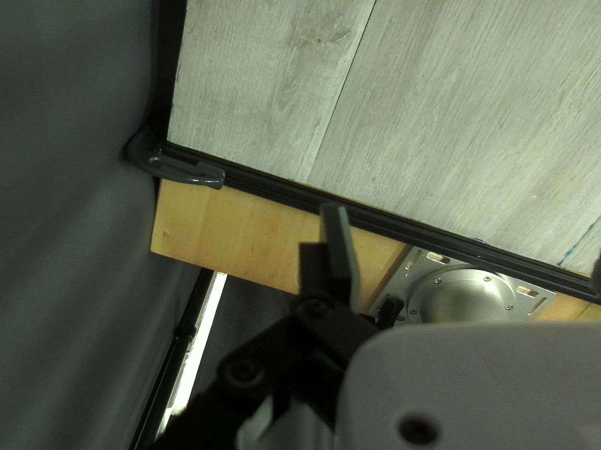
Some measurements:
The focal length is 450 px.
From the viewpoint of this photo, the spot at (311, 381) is 4.3 inches away.
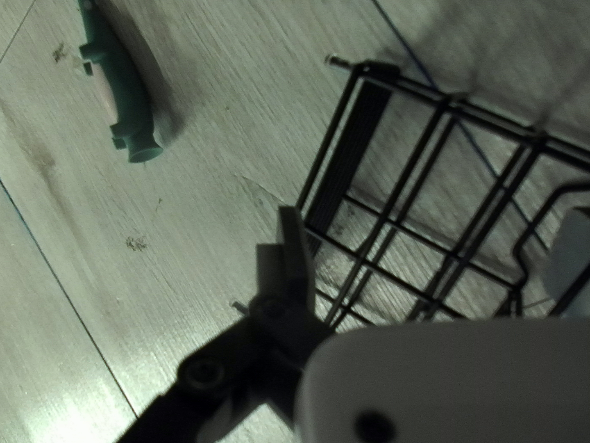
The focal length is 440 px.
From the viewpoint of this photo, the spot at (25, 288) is 14.3 inches away.
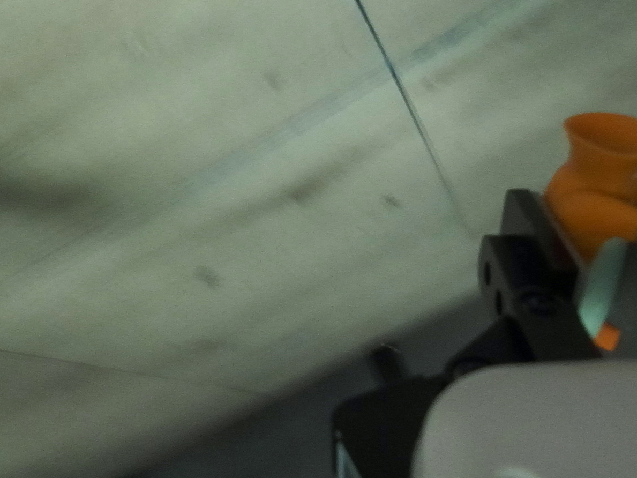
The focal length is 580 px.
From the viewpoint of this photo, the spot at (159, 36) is 8.4 inches away.
